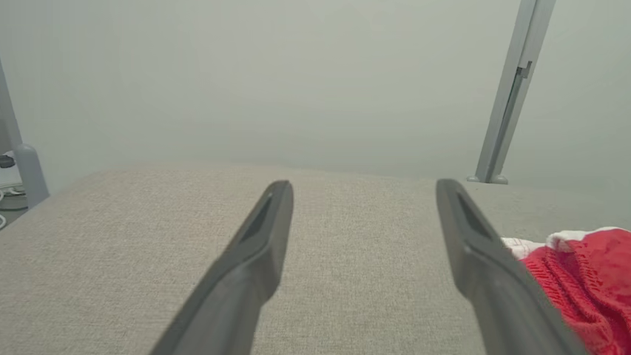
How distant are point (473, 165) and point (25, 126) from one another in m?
0.915

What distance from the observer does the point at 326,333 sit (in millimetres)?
246

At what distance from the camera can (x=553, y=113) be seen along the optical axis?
2.288 feet

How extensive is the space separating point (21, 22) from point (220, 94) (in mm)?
357

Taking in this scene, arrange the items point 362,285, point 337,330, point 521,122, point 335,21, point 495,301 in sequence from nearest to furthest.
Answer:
point 495,301, point 337,330, point 362,285, point 335,21, point 521,122

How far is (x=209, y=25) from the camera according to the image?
2.178 ft

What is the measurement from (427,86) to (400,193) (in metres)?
0.348

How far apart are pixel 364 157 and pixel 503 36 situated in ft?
1.195

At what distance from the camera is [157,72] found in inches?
27.85

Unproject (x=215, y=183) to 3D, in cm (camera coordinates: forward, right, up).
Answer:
(44.3, -11.4, -0.6)

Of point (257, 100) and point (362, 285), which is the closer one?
point (362, 285)

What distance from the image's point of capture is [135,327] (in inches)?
10.02

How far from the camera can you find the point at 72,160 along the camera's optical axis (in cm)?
80.3

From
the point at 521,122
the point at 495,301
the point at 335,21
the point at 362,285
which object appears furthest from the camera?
the point at 521,122

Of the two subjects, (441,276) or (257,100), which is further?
(257,100)

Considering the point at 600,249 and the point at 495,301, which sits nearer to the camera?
the point at 495,301

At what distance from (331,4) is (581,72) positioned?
52.2cm

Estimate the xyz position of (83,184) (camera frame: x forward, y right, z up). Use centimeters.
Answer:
(45.3, -26.4, -0.8)

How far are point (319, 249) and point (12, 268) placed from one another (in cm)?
24.1

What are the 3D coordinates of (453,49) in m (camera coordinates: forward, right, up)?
(0.653, 0.261, 0.246)

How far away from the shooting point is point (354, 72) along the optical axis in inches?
26.94

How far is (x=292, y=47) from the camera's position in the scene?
0.672 m

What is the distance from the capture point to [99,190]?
433 mm
